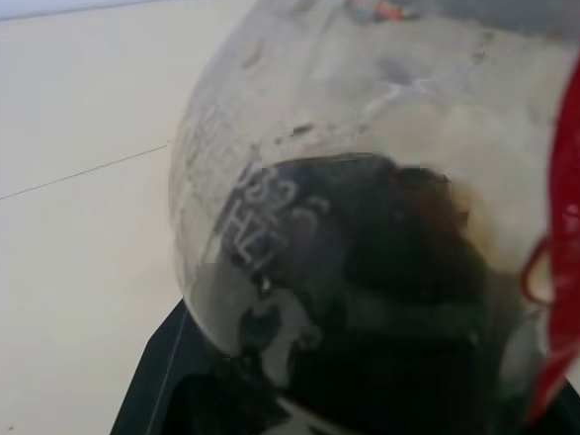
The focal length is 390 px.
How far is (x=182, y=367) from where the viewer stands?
6.5 centimetres

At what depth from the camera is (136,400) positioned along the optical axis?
6.0 centimetres

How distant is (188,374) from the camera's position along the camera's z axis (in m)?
0.064

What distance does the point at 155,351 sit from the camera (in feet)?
0.220

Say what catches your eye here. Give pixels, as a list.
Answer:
- dark drink [373, 313]
- red label strip [572, 224]
- bottle [352, 224]

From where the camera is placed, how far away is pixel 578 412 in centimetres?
6.2
